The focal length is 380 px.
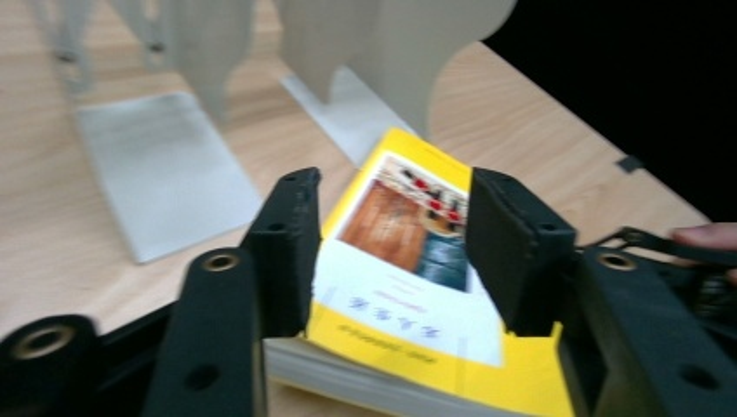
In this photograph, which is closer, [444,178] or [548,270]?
[548,270]

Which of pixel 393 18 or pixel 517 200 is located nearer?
pixel 517 200

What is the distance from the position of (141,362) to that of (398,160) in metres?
0.25

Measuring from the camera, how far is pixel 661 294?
6.4 cm

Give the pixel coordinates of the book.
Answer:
[418, 339]

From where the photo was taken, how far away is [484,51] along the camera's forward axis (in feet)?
1.77

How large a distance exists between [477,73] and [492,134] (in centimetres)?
12.4

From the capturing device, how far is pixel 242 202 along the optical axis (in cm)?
25.6

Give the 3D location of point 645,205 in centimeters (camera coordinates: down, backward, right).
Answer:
(-0.3, -42.0, 31.1)

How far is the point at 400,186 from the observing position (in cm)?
27.4

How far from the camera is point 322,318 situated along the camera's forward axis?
187mm

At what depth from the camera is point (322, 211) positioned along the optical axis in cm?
27.4

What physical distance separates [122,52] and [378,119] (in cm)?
22.3

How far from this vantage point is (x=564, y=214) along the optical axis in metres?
0.36

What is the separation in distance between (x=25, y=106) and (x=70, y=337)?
279 mm

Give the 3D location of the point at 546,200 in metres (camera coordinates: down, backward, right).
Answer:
(-0.008, -0.367, 0.173)

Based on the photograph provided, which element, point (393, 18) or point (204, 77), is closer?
point (204, 77)

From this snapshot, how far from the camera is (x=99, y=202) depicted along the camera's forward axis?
0.23 m
